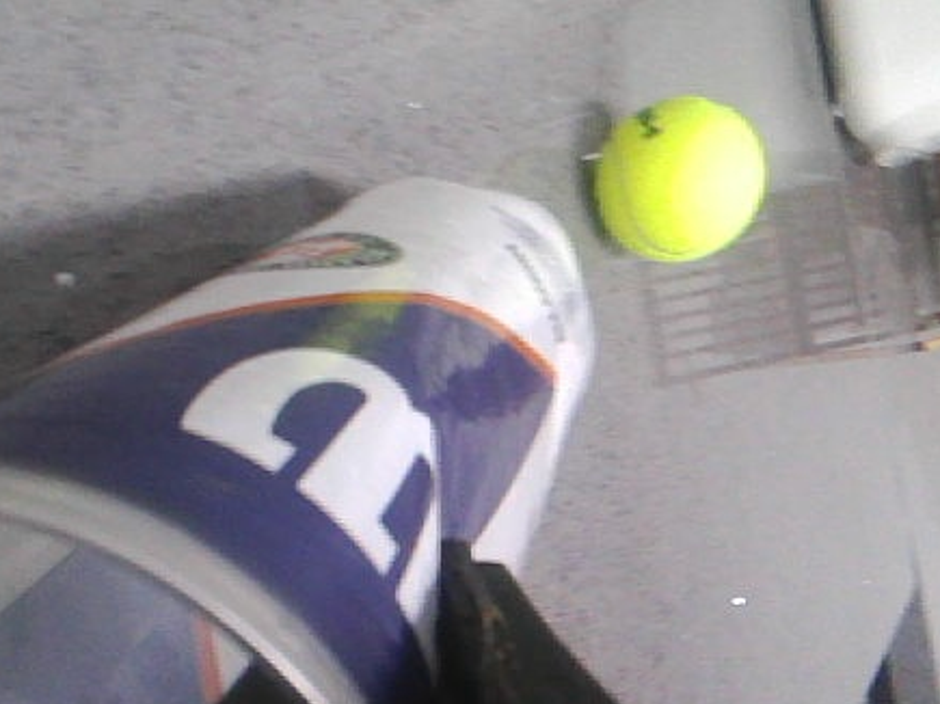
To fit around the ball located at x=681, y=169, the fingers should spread 6 cm.
